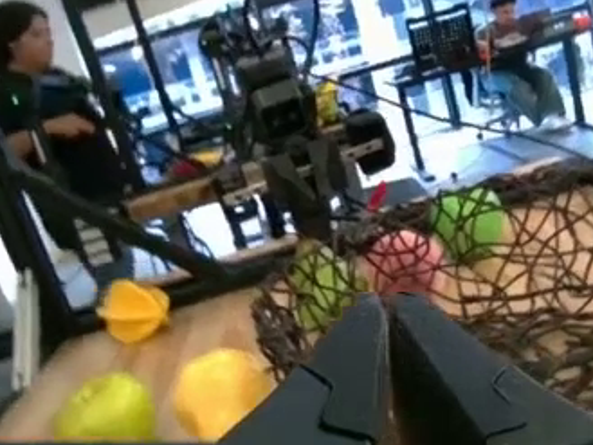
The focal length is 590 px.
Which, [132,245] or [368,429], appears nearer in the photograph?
[368,429]

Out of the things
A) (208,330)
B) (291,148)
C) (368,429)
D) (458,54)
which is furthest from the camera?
(458,54)

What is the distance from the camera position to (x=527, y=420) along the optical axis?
0.059 metres

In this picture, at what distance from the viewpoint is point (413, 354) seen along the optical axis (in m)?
0.080

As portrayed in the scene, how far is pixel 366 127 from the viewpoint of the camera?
596 mm

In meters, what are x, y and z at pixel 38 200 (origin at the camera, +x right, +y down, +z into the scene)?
(-0.323, -0.027, 0.761)

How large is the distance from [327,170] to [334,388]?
51.0cm

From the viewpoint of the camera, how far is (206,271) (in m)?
0.796

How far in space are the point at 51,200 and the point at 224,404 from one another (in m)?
0.452

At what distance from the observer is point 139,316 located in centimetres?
71.9

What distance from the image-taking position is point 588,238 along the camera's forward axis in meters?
0.606

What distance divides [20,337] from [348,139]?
471 mm

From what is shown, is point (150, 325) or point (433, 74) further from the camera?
point (433, 74)

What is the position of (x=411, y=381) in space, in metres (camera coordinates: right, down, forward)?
(0.016, 0.022, 0.081)

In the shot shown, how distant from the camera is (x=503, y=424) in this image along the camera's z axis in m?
0.059

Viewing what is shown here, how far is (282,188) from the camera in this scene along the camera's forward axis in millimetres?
577

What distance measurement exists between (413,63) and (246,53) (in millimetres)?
4062

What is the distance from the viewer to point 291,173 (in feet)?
1.874

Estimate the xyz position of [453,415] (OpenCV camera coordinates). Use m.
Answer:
(0.017, 0.021, 0.063)

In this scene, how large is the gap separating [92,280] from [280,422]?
0.813 meters

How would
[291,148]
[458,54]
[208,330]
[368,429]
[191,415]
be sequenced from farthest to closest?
[458,54] → [208,330] → [291,148] → [191,415] → [368,429]

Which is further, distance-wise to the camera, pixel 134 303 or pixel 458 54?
pixel 458 54

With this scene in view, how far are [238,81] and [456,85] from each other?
418.9cm
